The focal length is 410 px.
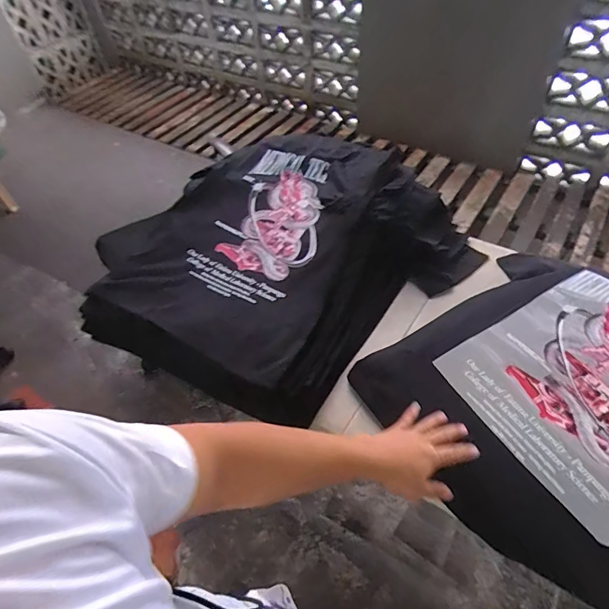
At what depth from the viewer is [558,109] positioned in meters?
2.34

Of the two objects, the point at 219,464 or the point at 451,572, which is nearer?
the point at 219,464

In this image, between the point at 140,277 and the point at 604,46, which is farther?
the point at 604,46

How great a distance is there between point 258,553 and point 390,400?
0.87 m

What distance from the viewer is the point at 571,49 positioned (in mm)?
2079

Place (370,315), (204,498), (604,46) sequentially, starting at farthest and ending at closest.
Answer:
(604,46), (370,315), (204,498)

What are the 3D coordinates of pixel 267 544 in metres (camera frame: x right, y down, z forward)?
(-0.119, 0.763, 1.316)

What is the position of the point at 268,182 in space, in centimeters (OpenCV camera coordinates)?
(-9.5, -32.5, 110.2)

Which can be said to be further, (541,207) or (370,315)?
(541,207)

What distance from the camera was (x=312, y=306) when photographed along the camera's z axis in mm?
814

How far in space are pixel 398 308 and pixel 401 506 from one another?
2.609 feet

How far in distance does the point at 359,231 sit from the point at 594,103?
2.19 m

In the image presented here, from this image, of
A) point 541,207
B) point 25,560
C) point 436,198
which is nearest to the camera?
point 25,560

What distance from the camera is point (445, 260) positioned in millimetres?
951

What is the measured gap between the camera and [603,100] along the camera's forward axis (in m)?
2.20

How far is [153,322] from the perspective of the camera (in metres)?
0.83

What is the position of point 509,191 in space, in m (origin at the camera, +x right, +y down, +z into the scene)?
(1.283, -0.706, 2.577)

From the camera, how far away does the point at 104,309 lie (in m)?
0.91

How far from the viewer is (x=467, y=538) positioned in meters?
1.25

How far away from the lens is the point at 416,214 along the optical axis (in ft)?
3.16

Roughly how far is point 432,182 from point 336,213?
6.537ft

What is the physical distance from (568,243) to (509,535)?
2.08 metres

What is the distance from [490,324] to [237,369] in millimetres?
479
